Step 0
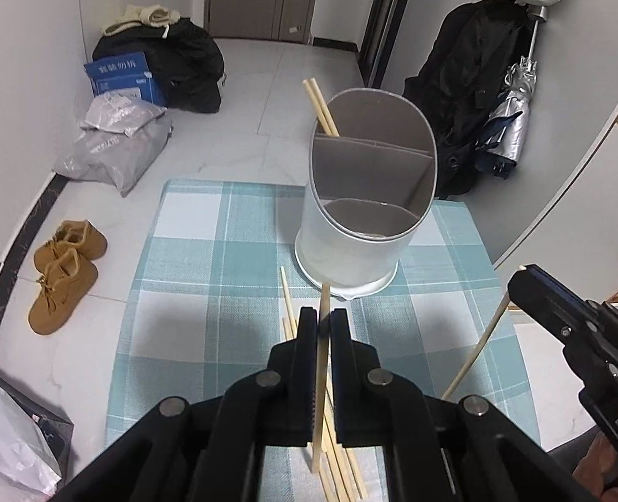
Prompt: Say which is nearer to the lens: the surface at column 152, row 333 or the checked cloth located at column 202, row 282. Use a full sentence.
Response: Of the surface at column 152, row 333 and the checked cloth located at column 202, row 282, the lower depth value goes to the surface at column 152, row 333.

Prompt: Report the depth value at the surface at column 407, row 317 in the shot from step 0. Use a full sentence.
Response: The range from the camera to the surface at column 407, row 317 in the shot from step 0 is 31.7 centimetres.

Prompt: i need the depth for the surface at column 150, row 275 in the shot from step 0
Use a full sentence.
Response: The camera depth at the surface at column 150, row 275 in the shot from step 0 is 29.9 centimetres.

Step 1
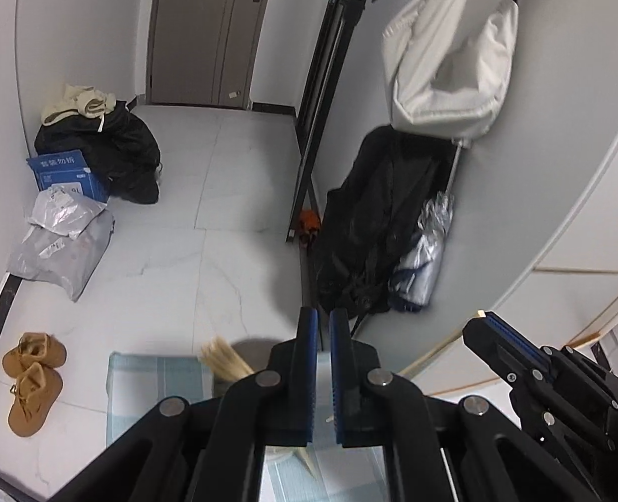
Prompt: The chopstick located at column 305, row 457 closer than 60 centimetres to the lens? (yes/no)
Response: yes

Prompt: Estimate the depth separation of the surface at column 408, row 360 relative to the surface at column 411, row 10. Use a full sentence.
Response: The surface at column 408, row 360 is more remote from the camera than the surface at column 411, row 10 by 30.8 centimetres.

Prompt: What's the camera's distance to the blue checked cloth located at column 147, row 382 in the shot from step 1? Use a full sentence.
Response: The blue checked cloth located at column 147, row 382 in the shot from step 1 is at a depth of 39.3 centimetres.

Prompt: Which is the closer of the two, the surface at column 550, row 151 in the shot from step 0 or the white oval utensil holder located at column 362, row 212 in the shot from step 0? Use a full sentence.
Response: Of the white oval utensil holder located at column 362, row 212 in the shot from step 0 and the surface at column 550, row 151 in the shot from step 0, the one nearer the lens is the white oval utensil holder located at column 362, row 212 in the shot from step 0.

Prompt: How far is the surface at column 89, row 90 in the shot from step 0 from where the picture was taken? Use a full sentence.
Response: By my estimate, the surface at column 89, row 90 in the shot from step 0 is 88.4 centimetres from the camera.

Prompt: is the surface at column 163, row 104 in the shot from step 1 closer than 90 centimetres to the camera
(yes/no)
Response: no

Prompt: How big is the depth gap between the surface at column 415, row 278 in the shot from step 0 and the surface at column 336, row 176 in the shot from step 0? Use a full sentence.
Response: The offset in depth of the surface at column 415, row 278 in the shot from step 0 relative to the surface at column 336, row 176 in the shot from step 0 is 8.6 centimetres.

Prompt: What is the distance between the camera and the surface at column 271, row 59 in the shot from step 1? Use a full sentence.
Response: Measured from the camera, the surface at column 271, row 59 in the shot from step 1 is 198.8 centimetres away.

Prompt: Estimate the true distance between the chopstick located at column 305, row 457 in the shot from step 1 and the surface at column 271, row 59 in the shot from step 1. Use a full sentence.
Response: The distance of the chopstick located at column 305, row 457 in the shot from step 1 from the surface at column 271, row 59 in the shot from step 1 is about 238.9 centimetres.

